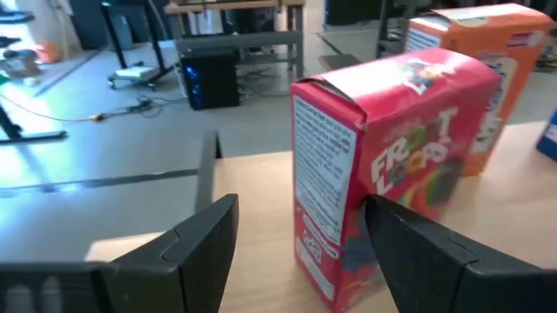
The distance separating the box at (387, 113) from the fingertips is 4.6cm.
